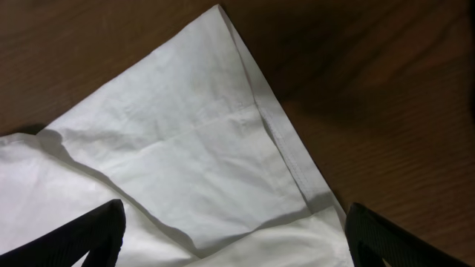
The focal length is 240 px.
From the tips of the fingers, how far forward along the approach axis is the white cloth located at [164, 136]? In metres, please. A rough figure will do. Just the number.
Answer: 0.15
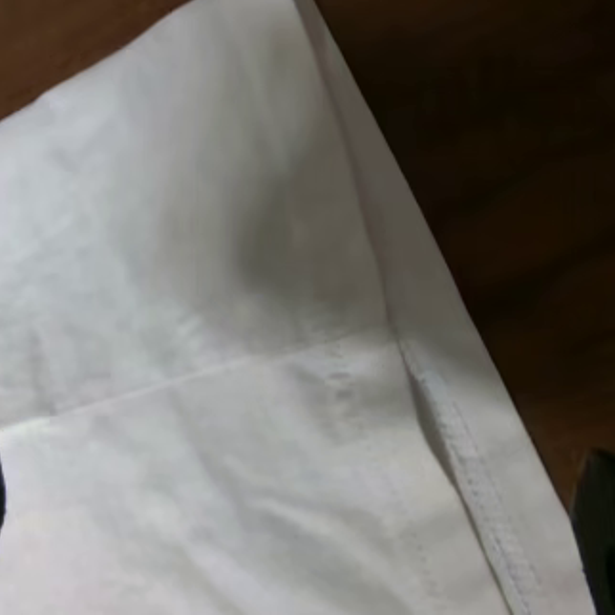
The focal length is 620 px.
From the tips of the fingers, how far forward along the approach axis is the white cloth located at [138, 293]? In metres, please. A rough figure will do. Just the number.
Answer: 0.09
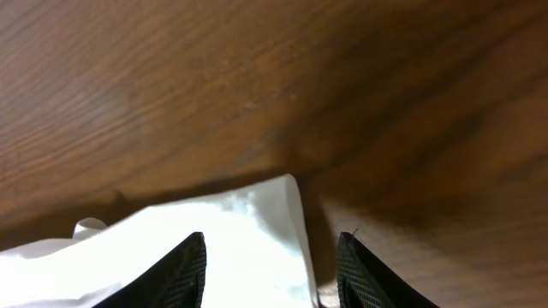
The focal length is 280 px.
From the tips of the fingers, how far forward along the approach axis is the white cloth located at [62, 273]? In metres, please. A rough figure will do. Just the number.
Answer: 0.06
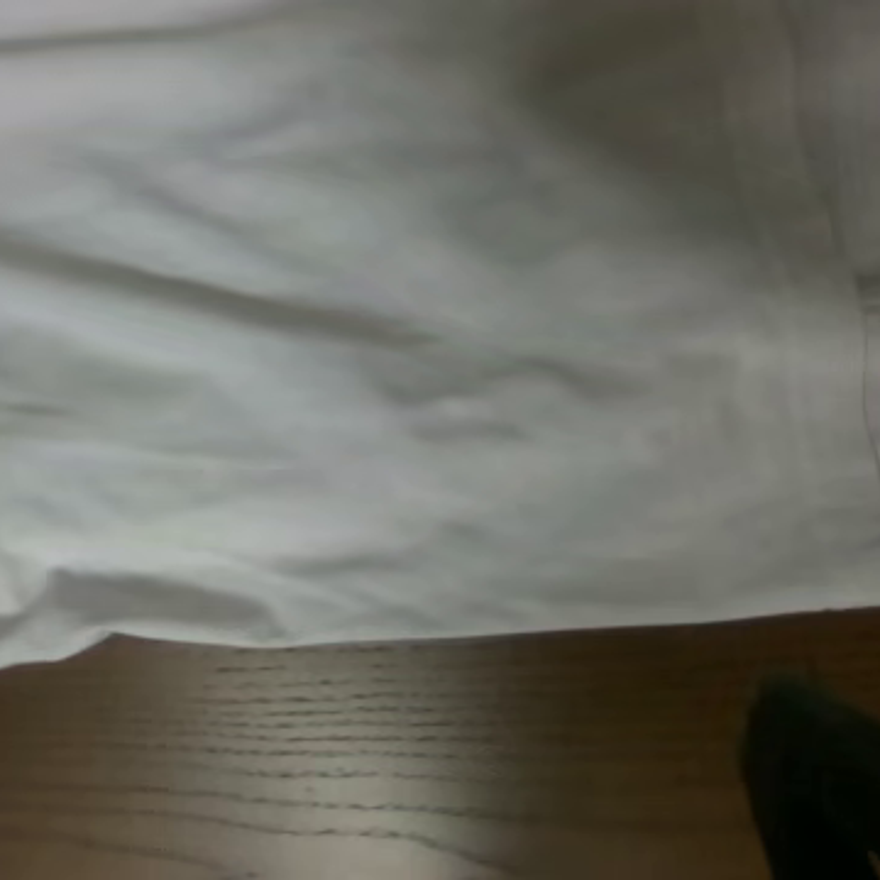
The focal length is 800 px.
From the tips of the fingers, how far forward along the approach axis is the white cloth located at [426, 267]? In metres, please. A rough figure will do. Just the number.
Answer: 0.17
